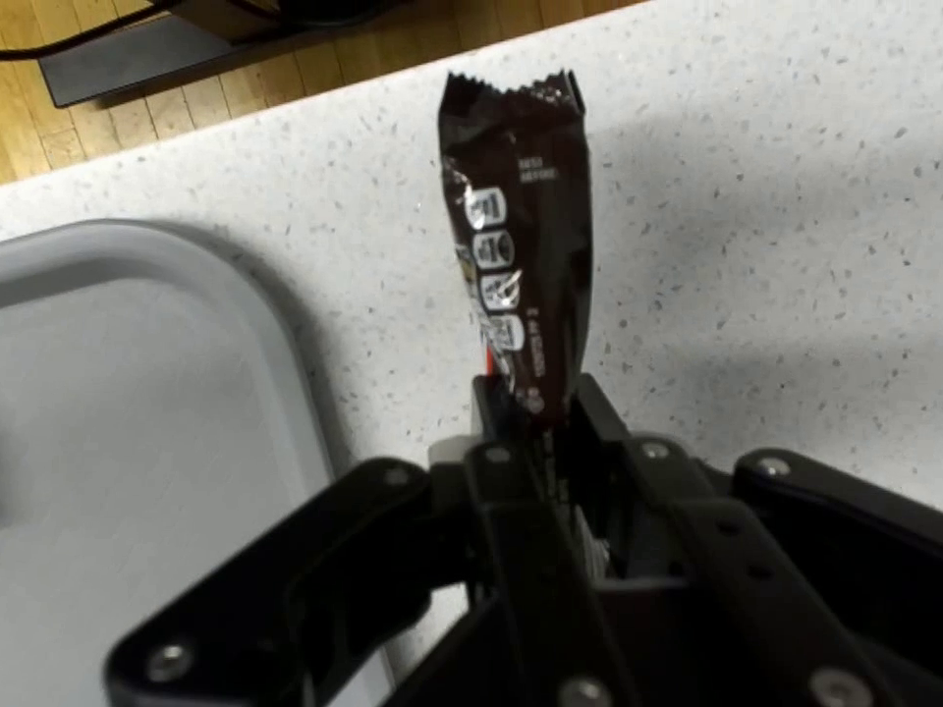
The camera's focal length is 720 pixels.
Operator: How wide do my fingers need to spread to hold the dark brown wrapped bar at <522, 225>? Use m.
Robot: 0.023 m
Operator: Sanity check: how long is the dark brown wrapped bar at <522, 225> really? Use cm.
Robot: 7.2 cm
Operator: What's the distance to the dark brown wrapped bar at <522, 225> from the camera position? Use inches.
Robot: 5.2 in
